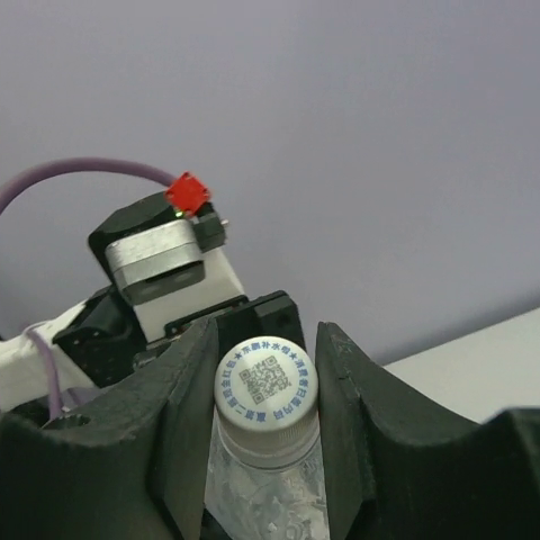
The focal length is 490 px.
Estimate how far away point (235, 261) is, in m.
0.714
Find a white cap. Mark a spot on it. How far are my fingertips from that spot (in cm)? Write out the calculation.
Where the fingertips would meet: at (266, 329), depth ≈ 14.9 cm
White cap: at (264, 381), depth ≈ 12.4 cm
Forward = object depth - fingertip depth = 12.4 - 14.9 = -2.5 cm
Right of the fingertips ≈ 0.0 cm
Down from the fingertips ≈ 1.0 cm
Total distance = sqrt(forward^2 + right^2 + down^2) = sqrt((-2.5)^2 + 0.0^2 + 1.0^2) = 2.7 cm
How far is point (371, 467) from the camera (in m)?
0.067
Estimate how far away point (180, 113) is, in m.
0.605
